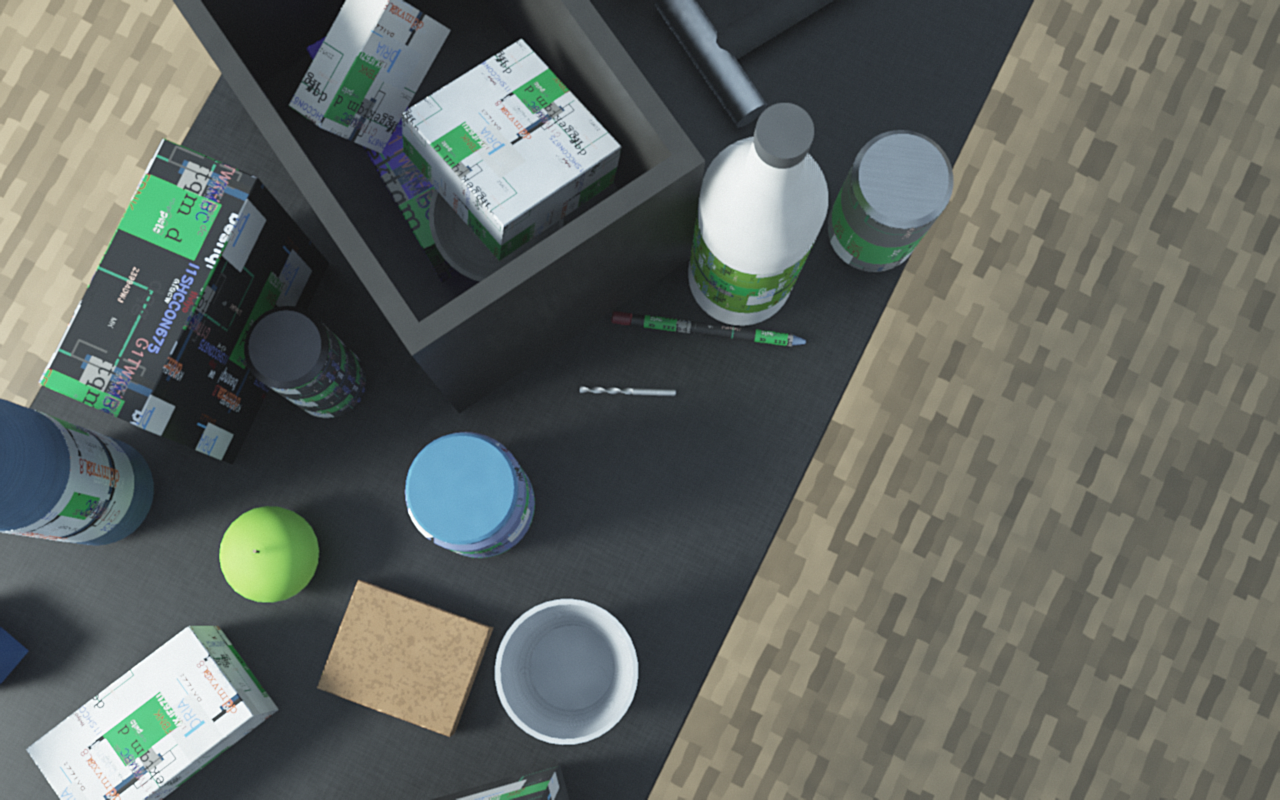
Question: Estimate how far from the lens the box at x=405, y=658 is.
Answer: 96.0 cm

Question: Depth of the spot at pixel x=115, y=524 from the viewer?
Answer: 95.5 cm

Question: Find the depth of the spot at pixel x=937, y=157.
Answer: 91.4 cm

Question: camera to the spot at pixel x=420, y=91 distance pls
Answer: 104.4 cm

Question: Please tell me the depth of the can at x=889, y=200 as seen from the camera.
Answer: 91.0 cm

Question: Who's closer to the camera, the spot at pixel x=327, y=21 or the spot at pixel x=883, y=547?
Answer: the spot at pixel x=327, y=21

